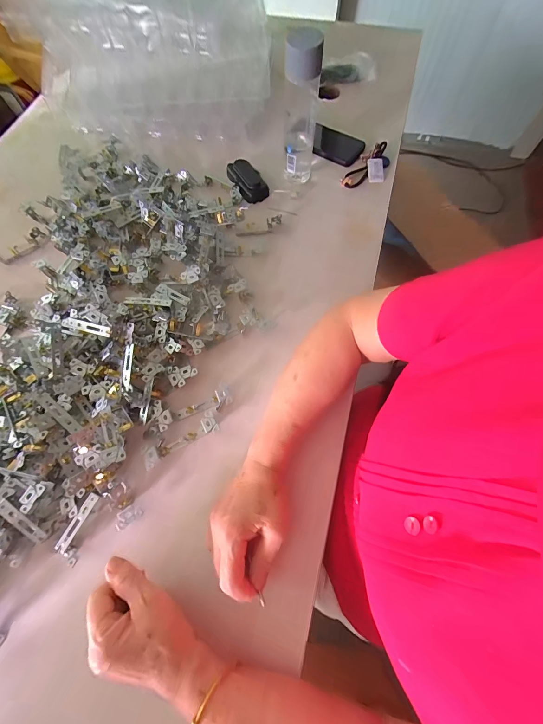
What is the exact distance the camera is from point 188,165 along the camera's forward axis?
27.19 inches

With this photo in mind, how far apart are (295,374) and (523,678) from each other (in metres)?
0.279

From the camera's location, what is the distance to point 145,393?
0.389m

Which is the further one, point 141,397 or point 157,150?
point 157,150

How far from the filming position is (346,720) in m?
0.270

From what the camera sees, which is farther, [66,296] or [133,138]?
[133,138]

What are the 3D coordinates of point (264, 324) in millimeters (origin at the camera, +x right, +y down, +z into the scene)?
(-10, -58, 432)

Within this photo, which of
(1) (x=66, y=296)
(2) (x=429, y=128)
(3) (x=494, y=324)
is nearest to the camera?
(3) (x=494, y=324)

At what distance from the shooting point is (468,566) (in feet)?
0.569

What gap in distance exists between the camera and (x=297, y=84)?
16.90 inches

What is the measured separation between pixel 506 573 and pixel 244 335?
37.0cm

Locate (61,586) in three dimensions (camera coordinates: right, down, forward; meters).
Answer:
(-0.279, 0.298, 0.372)

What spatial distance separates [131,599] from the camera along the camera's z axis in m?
0.282

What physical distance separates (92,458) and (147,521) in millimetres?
111

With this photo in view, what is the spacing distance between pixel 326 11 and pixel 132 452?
6.678 feet

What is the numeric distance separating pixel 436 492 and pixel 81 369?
43.0 cm

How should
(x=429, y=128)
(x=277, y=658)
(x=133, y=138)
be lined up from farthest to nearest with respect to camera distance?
(x=429, y=128) > (x=133, y=138) > (x=277, y=658)

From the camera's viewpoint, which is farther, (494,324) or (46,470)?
(46,470)

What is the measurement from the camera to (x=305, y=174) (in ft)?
1.932

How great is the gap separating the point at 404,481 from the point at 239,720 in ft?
0.868

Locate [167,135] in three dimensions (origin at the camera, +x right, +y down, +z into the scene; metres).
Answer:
(-0.239, -0.518, 0.642)

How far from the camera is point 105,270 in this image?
1.546ft

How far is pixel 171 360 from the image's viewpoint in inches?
16.32
